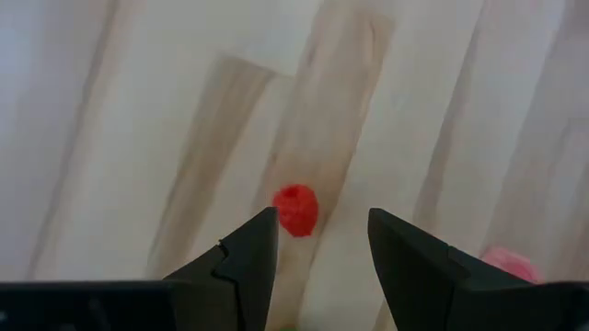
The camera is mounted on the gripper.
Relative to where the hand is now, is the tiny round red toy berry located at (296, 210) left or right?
left
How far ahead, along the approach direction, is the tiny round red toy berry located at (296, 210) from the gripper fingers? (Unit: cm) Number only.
4.6
